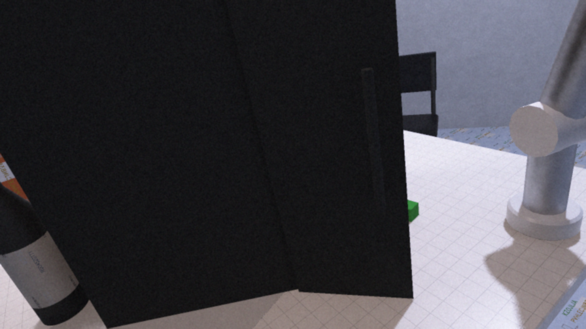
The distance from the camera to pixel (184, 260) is 497 mm.
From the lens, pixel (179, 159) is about 433 mm away.
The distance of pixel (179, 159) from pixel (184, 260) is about 158 mm.
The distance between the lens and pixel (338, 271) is 489 mm.
